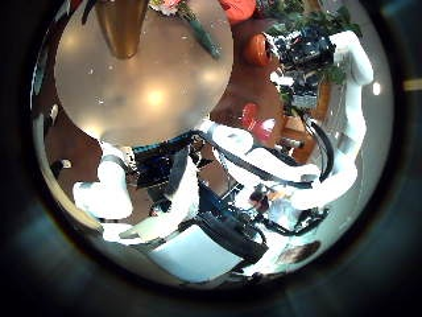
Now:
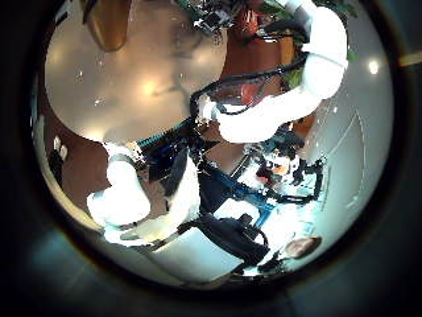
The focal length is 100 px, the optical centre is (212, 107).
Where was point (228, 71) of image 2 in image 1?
[232, 92]
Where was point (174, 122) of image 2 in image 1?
[173, 133]
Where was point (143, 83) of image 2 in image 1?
[147, 93]
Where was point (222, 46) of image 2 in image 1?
[227, 68]
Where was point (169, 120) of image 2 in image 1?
[168, 131]
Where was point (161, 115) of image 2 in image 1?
[159, 126]
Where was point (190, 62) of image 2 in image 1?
[195, 80]
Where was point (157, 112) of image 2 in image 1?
[156, 123]
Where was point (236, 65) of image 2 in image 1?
[241, 86]
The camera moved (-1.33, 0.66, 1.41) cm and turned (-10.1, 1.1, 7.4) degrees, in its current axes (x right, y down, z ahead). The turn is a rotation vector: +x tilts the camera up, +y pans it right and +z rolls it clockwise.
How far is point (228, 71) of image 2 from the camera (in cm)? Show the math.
In image 1: (232, 92)
Lens distortion: small
Corrected for the turn = (232, 92) rotated by (10.1, -1.1, -7.4) degrees = (228, 71)
Disparity in x = 228 - 228 = 0 px, too small to triangulate
Estimated depth ≈ 175.6 cm
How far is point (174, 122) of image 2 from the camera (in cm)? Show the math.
In image 1: (173, 133)
Lens distortion: small
Corrected for the turn = (173, 133) rotated by (10.1, -1.1, -7.4) degrees = (175, 120)
Disparity in y = 120 - 122 = -2 px, too small to triangulate
Estimated depth ≈ 40.0 cm
